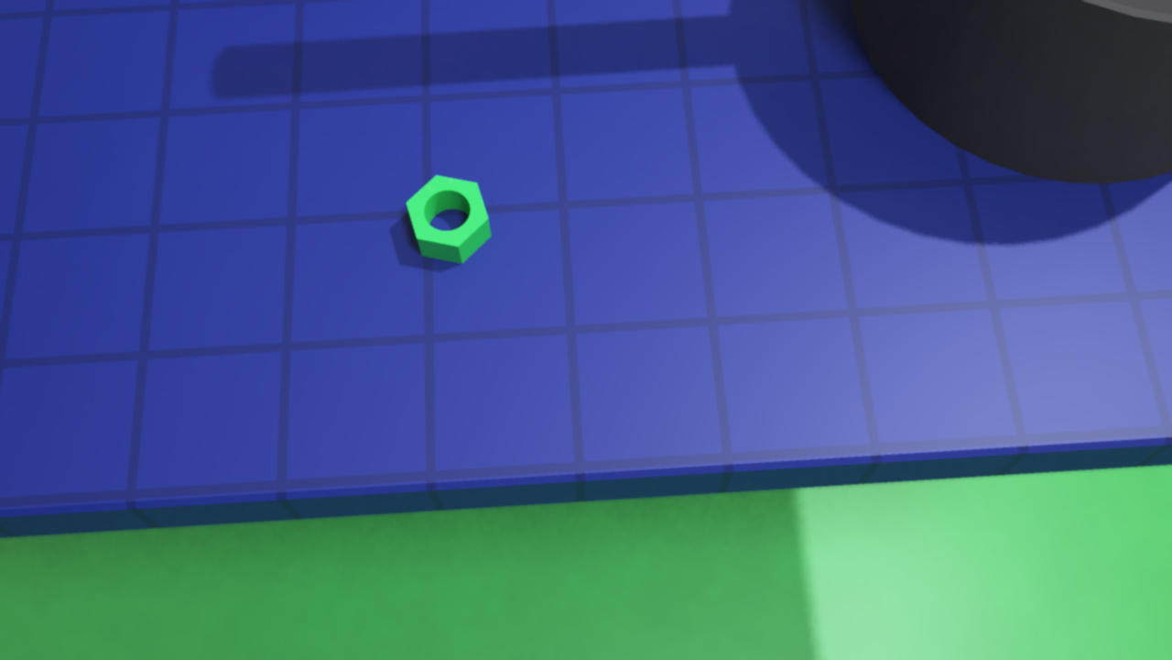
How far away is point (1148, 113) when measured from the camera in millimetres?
395

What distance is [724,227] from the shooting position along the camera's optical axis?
43.3 cm

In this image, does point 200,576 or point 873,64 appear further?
point 200,576

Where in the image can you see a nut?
[443,200]

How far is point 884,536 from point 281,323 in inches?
31.63

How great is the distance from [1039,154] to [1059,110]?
28 millimetres

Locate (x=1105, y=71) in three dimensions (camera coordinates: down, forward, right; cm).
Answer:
(-8.1, 37.8, 16.3)

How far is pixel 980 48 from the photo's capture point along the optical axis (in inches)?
15.64

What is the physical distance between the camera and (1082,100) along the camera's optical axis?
393 millimetres

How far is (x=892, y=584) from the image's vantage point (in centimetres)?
108.5

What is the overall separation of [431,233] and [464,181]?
0.023m

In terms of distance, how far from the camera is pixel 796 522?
3.634 feet

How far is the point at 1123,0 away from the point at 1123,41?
120 millimetres

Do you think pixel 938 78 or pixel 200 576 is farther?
pixel 200 576

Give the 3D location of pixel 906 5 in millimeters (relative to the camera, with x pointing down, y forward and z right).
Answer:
(-112, 417, 111)

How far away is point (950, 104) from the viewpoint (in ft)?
1.410

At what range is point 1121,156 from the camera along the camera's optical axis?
1.379 feet

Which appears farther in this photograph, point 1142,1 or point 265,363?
point 1142,1
